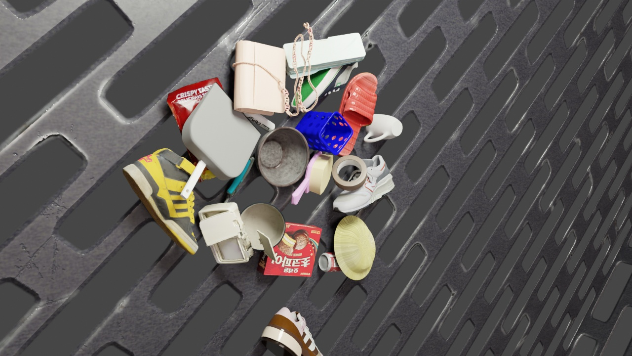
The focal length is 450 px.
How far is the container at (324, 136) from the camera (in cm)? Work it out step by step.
Edges: (295, 128), (352, 128)
Physical size across the view ≈ 14.3 cm
Apparent size = 352 − 295 = 57 px
Distance = focal length × physical size ÷ apparent size = 450 × 14.3 ÷ 57 = 112.9 cm
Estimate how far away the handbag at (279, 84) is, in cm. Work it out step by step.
Edges: (233, 67), (311, 26)
Physical size across the view ≈ 19.2 cm
Apparent size = √((311 − 233)² + (67 − 26)²) = 88 px
Distance = focal length × physical size ÷ apparent size = 450 × 19.2 ÷ 88 = 98.2 cm
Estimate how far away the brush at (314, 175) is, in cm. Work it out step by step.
Edges: (321, 152), (293, 204)
Physical size across the view ≈ 14.7 cm
Apparent size = √((321 − 293)² + (204 − 152)²) = 59 px
Distance = focal length × physical size ÷ apparent size = 450 × 14.7 ÷ 59 = 112.1 cm
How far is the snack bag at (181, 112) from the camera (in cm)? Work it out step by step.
Edges: (177, 89), (214, 177)
Physical size across the view ≈ 21.0 cm
Apparent size = √((214 − 177)² + (177 − 89)²) = 95 px
Distance = focal length × physical size ÷ apparent size = 450 × 21.0 ÷ 95 = 99.5 cm
